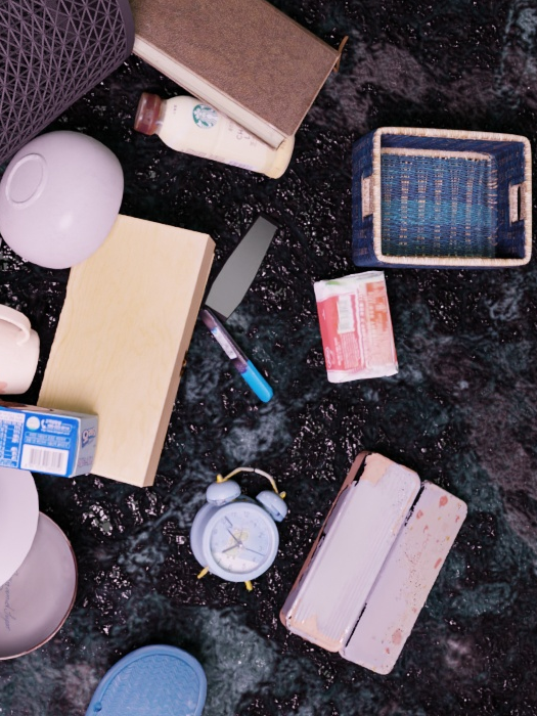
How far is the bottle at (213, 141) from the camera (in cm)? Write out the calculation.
Edges: (137, 107), (291, 158)
Actual span ~ 16.8 cm
Span in pixels = sqrt((291 - 137)**2 + (158 - 107)**2) = 162 px
Focal length ~ 940 px
Distance from the camera = focal length * actual span / span in pixels = 940 * 16.8 / 162 = 97.5 cm
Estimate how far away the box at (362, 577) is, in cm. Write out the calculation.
Edges: (415, 472), (328, 651)
Actual span ~ 22.0 cm
Span in pixels = sqrt((415 - 328)**2 + (651 - 472)**2) = 199 px
Distance from the camera = focal length * actual span / span in pixels = 940 * 22.0 / 199 = 103.9 cm
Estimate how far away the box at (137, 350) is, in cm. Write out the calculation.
Edges: (161, 223), (92, 474)
Actual span ~ 26.2 cm
Span in pixels = sqrt((161 - 92)**2 + (474 - 223)**2) = 260 px
Distance from the camera = focal length * actual span / span in pixels = 940 * 26.2 / 260 = 94.7 cm
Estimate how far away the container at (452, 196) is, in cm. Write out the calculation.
Edges: (352, 196), (531, 196)
Actual span ~ 19.7 cm
Span in pixels = 531 - 352 = 179 px
Distance from the camera = focal length * actual span / span in pixels = 940 * 19.7 / 179 = 103.5 cm
